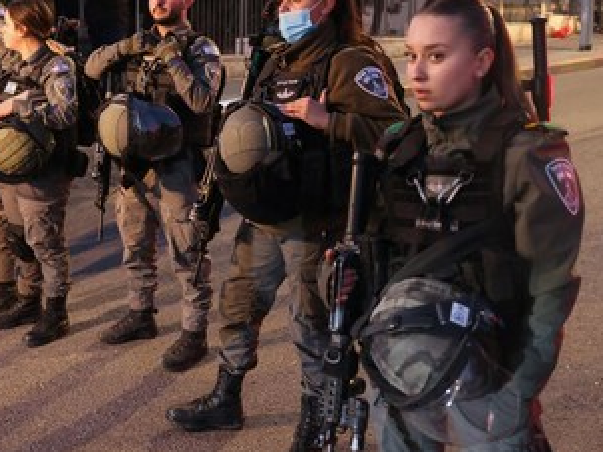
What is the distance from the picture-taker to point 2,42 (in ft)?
18.8

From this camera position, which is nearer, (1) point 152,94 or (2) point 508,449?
(2) point 508,449

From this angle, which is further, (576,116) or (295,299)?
(576,116)

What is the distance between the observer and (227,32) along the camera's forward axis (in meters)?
18.3

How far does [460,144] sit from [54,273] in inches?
134

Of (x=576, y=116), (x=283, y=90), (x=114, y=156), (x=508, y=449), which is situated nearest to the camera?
(x=508, y=449)

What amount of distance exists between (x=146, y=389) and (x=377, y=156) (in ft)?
8.13

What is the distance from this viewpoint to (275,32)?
4385mm

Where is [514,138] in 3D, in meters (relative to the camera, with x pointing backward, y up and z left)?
(-2.62, 0.20, -0.50)

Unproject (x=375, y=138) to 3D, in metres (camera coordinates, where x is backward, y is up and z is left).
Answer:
(-3.74, 0.30, -0.25)

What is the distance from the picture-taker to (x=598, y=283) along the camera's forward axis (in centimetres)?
673

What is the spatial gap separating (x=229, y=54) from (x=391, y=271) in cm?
1576

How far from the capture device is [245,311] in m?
4.40

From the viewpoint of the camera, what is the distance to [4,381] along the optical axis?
509 cm

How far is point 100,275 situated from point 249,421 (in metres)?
2.55

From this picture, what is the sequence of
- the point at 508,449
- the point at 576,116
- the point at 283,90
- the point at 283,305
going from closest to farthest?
the point at 508,449 < the point at 283,90 < the point at 283,305 < the point at 576,116

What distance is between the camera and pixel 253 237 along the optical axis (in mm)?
4310

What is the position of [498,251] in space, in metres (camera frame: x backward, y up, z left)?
(-2.58, -0.06, -0.45)

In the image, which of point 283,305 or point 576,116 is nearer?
point 283,305

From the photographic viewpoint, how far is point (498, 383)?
99.6 inches

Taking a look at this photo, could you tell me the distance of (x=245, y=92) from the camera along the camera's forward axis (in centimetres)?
416

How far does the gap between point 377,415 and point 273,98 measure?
1.49 meters

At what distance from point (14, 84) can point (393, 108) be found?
244 cm
